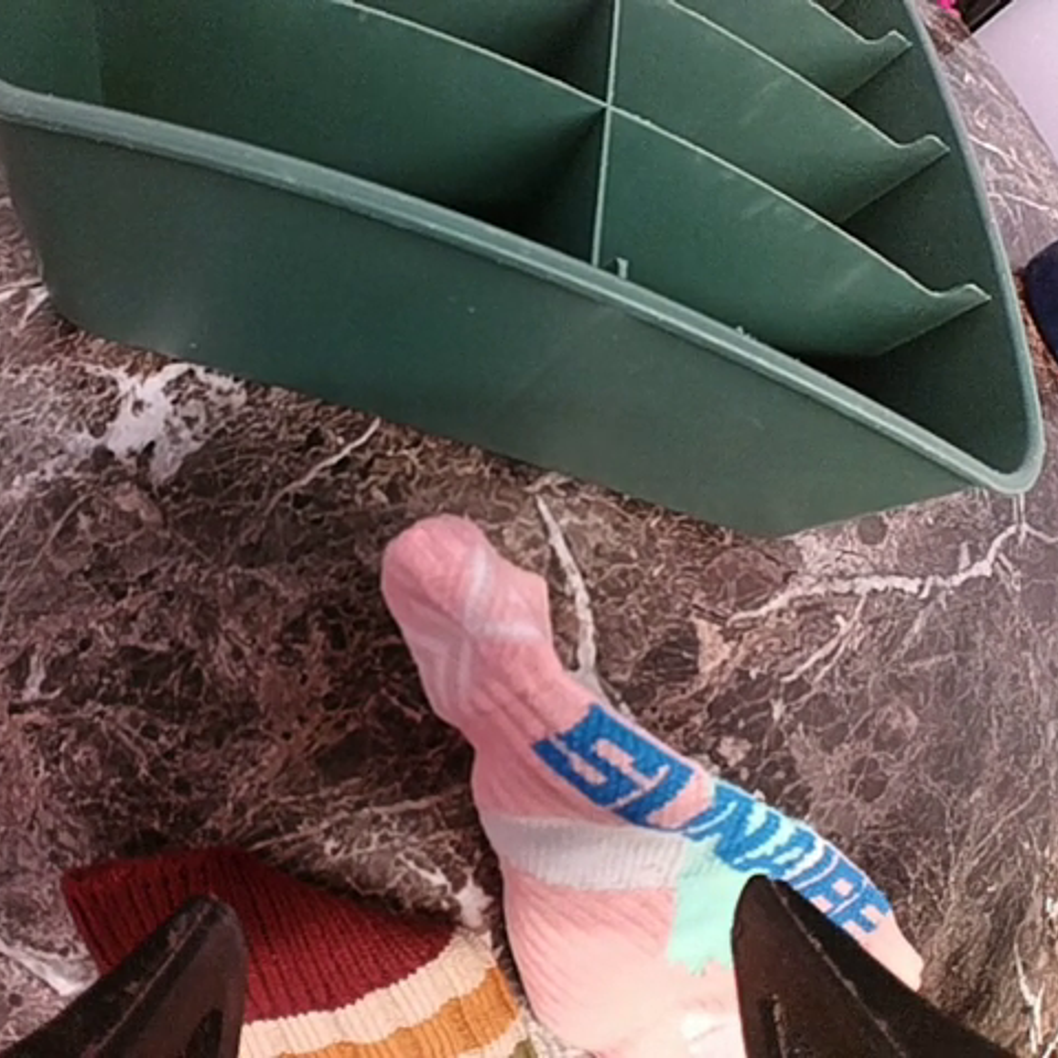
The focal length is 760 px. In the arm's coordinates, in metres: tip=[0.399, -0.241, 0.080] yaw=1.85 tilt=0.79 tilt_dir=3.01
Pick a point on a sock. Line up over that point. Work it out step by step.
Sock: at (631, 849)
Where the gripper would land: (374, 867)
Gap right in the picture ≈ 0.027 m
Gap up in the picture ≈ 0.009 m
Picture right, in the arm's axes = (cos(yaw), sin(yaw)) = (cos(1.85), sin(1.85)) = (-0.276, 0.961)
Picture up, in the arm's axes = (-sin(yaw), cos(yaw)) = (-0.961, -0.276)
Move = gap right · picture right + gap up · picture up = 0.027 · (-0.276, 0.961) + 0.009 · (-0.961, -0.276) = (-0.016, 0.023) m
Target = tip + move = (0.399, -0.241) + (-0.016, 0.023) = (0.383, -0.218) m
Distance to move = √((-0.016)² + 0.023²) = 0.028 m
Lined up before the move (within 0.02 m)? 0.028 ≥ 0.02, so no
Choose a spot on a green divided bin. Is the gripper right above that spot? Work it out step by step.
Green divided bin: at (664, 252)
Where the gripper would land: (374, 867)
Gap right in the picture ≈ 0.059 m
Gap up in the picture ≈ 0.140 m
Picture right, in the arm's axes = (cos(yaw), sin(yaw)) = (cos(1.85), sin(1.85)) = (-0.276, 0.961)
Picture up, in the arm's axes = (-sin(yaw), cos(yaw)) = (-0.961, -0.276)
Move = gap right · picture right + gap up · picture up = 0.059 · (-0.276, 0.961) + 0.140 · (-0.961, -0.276) = (-0.151, 0.018) m
Target = tip + move = (0.399, -0.241) + (-0.151, 0.018) = (0.248, -0.223) m
Distance to move = √((-0.151)² + 0.018²) = 0.152 m
Lined up (within 0.02 m)? 0.152 ≥ 0.02, so no
